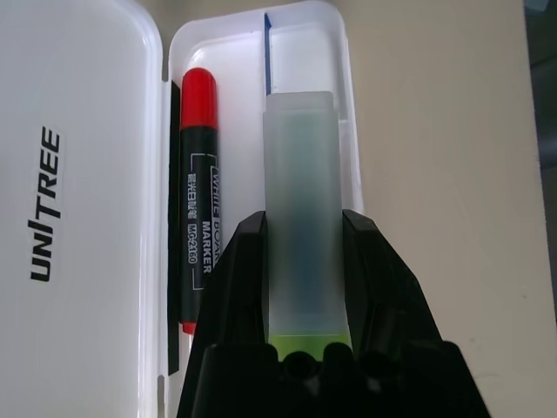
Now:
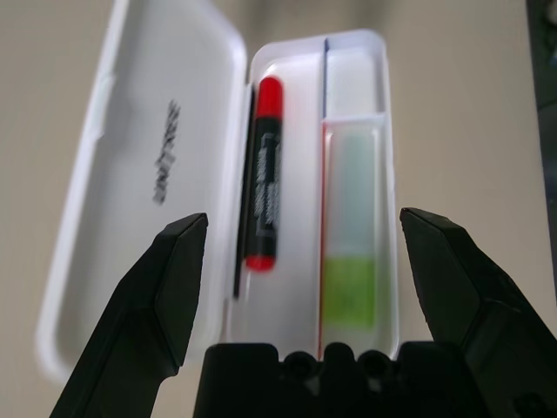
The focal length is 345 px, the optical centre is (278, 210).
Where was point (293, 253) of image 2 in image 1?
hidden
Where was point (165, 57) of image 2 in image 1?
[22, 62]
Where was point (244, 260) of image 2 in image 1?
[180, 324]
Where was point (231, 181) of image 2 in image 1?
[155, 220]
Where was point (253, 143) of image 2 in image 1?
[179, 166]
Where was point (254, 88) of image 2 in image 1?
[175, 84]
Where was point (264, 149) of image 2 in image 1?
[193, 173]
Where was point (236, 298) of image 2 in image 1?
[173, 373]
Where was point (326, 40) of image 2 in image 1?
[267, 14]
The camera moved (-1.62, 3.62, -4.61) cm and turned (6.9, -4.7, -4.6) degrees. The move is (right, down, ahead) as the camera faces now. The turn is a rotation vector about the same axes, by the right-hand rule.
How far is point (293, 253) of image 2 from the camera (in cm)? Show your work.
Same point in image 1: hidden, so can't triangulate
Estimated depth ≈ 19.1 cm
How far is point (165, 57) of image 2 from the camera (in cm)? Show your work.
Same point in image 1: (22, 62)
Lens distortion: small
With the camera's turn undone = (22, 62) rotated by (-6.9, 4.7, 4.6) degrees = (83, 98)
Disparity in x = 83 - 165 = -82 px
Pixels from centre = 83 - 278 = -195 px
Depth = (focal length * move right - pixels from centre * move ahead) / disparity = (345 * (-1.62) - (-195) * (-4.61)) / (-82) = (-558.9 - 898.95) / (-82) = -1457.85 / (-82) = 17.8 cm
